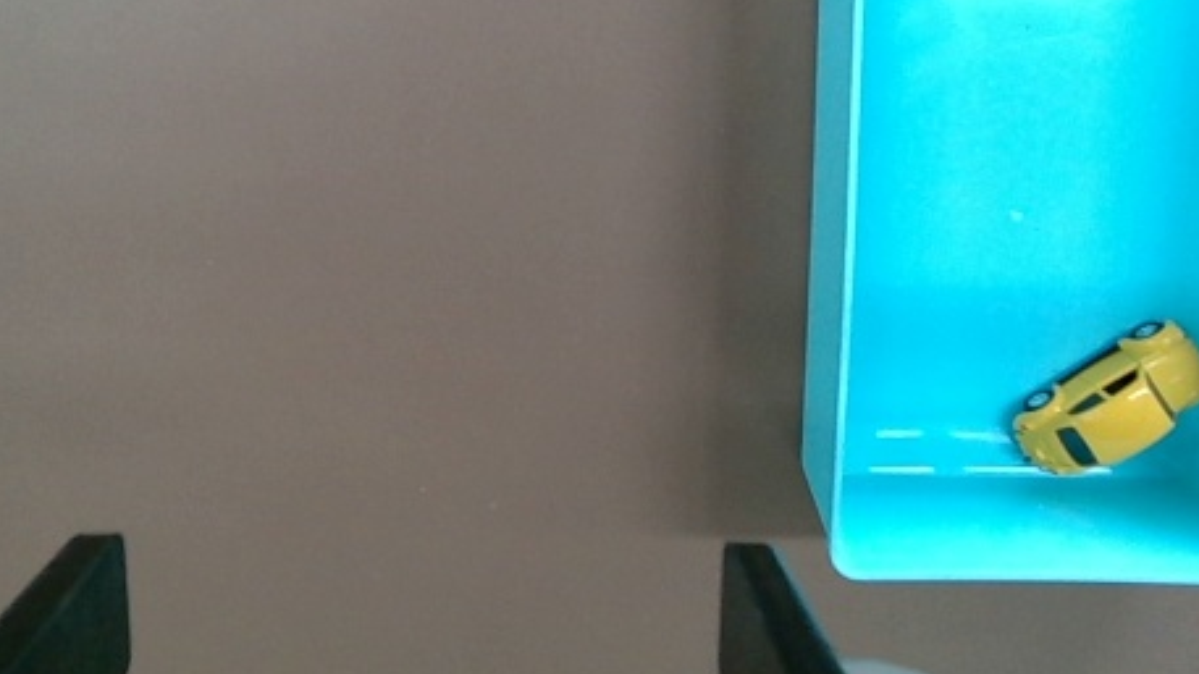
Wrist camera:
Question: Which side of the yellow beetle car at (1113,402) would you tap to send it away from the middle of the picture, right or left?
Answer: left

Question: Panning which way, left or right, would bring the yellow beetle car at (1113,402) through the centre of the view before it exits?
Answer: right

